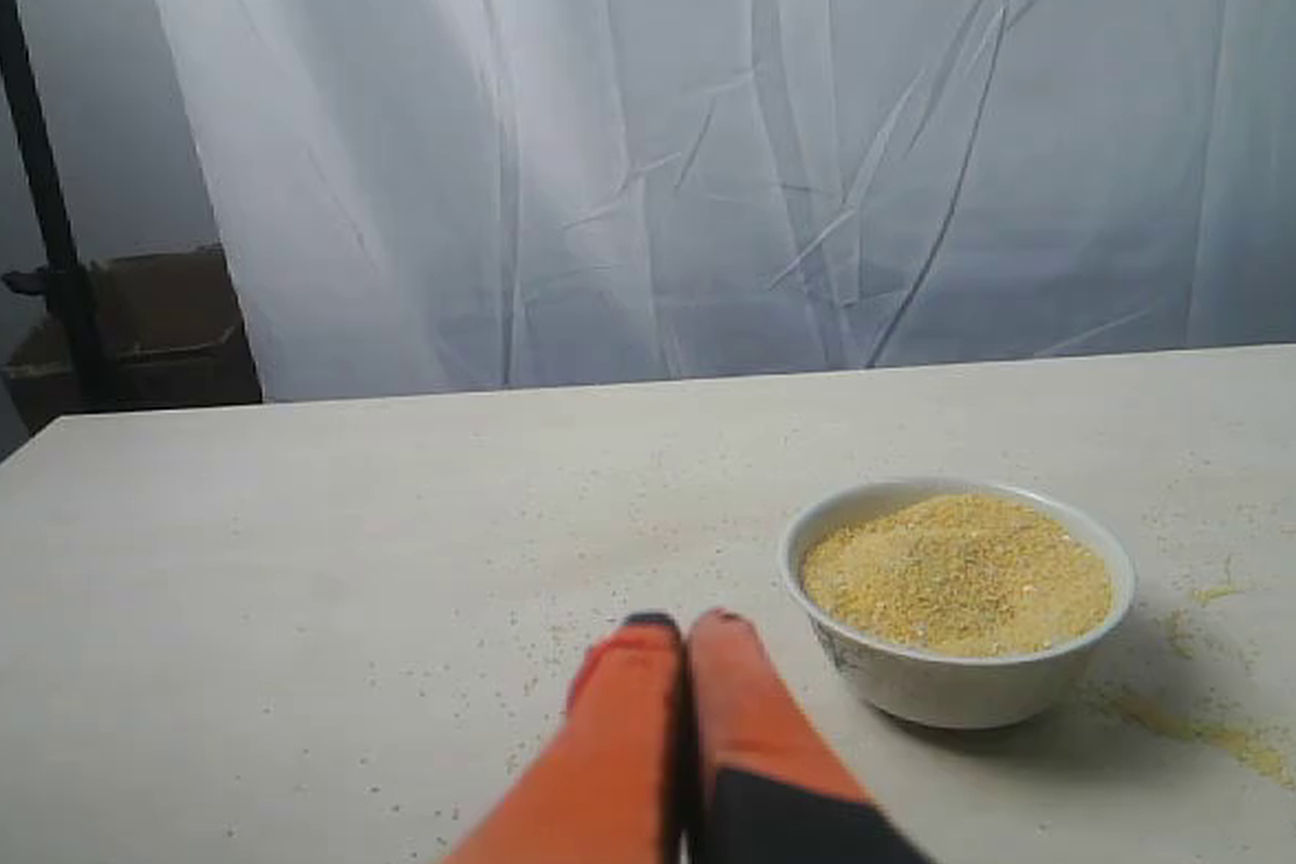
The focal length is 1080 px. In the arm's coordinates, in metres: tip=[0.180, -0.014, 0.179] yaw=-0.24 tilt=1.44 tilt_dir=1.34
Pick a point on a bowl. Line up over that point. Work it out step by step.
Bowl: at (962, 607)
Where the gripper would land: below the picture
Gap right in the picture: about 0.092 m
Gap up in the picture: about 0.225 m
Picture right, in the arm's axes = (cos(yaw), sin(yaw)) = (cos(-0.24), sin(-0.24)) = (0.971, -0.238)
Picture up, in the arm's axes = (-sin(yaw), cos(yaw)) = (0.238, 0.971)
Move = gap right * picture right + gap up * picture up = 0.092 * (0.971, -0.238) + 0.225 * (0.238, 0.971) = (0.143, 0.197) m
Target = tip + move = (0.180, -0.014) + (0.143, 0.197) = (0.323, 0.183) m
Distance to move = sqrt(0.143^2 + 0.197^2) = 0.243 m
Lined up already (within 0.02 m)? 0.243 >= 0.02, so no
